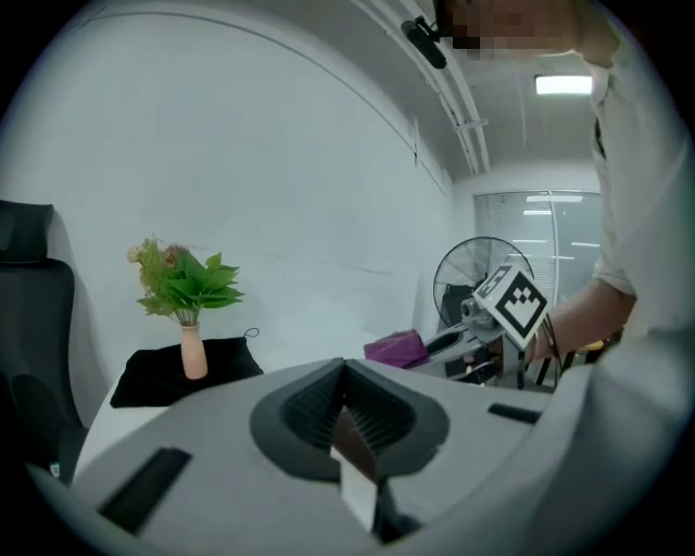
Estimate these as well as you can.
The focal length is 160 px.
[request] please estimate depth for the spot at pixel [234, 336]
Use centimeters.
[reply] 44
[request] What is the depth value of the spot at pixel [269, 248] in centimeters?
[reply] 51
[request] How far away from the viewer does the spot at pixel [491, 255] sit in centimeters?
[reply] 97
[request] Please tell me the depth of the cloth located at [396, 349] as seen from the camera. Use centimeters.
[reply] 18
[request] What distance is the spot at pixel [479, 357] from the camera at in centimeters?
[reply] 14
